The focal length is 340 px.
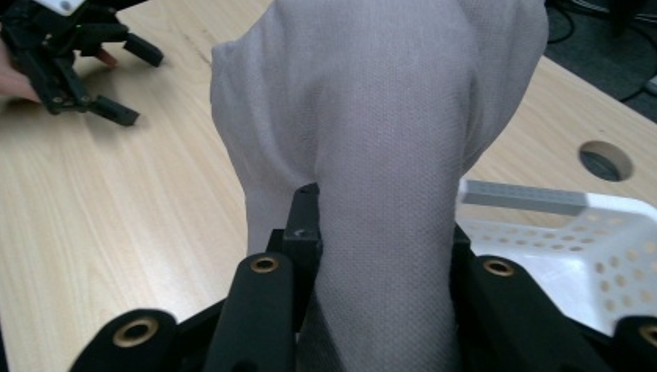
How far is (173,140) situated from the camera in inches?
13.99

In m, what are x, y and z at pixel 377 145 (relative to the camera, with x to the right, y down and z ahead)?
(0.011, -0.009, 0.076)

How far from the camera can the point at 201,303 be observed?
0.884 ft

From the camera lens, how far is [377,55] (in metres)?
0.082

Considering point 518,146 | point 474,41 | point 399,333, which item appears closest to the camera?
point 399,333

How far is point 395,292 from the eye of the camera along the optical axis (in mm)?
68

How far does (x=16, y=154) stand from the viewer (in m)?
0.348

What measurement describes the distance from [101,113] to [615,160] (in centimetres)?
51.8

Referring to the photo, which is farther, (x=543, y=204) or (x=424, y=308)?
(x=543, y=204)

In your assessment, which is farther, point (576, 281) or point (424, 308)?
point (576, 281)

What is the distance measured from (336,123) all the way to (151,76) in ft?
1.325

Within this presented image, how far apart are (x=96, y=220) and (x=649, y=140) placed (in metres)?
0.536

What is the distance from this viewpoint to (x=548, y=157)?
330 millimetres

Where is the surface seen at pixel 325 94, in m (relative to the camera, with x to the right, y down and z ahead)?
(-0.001, -0.024, 0.091)

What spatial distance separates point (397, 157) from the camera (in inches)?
2.92

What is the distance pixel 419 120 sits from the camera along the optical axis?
7.6 centimetres

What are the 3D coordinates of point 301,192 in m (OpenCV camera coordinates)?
(-0.007, 0.002, 0.094)

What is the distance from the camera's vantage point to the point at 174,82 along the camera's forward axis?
0.399 meters

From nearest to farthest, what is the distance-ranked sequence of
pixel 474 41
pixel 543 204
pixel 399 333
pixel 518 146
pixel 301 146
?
pixel 399 333 → pixel 474 41 → pixel 301 146 → pixel 543 204 → pixel 518 146

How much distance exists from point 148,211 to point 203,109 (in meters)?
0.129

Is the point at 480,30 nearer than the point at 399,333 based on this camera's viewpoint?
No

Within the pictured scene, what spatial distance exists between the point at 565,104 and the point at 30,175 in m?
0.555

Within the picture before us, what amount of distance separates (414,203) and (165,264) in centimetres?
27.2
